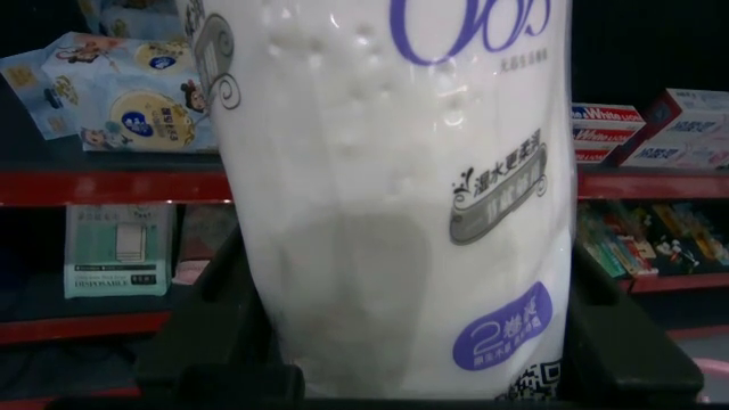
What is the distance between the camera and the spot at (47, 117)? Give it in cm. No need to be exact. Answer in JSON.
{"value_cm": 41}
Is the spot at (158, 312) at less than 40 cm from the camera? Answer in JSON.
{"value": false}
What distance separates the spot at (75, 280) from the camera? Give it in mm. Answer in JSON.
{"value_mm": 706}
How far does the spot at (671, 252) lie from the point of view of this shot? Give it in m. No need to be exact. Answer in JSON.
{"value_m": 0.98}
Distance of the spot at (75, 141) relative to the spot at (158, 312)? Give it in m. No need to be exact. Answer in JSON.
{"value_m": 0.42}
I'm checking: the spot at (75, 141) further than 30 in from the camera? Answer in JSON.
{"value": false}
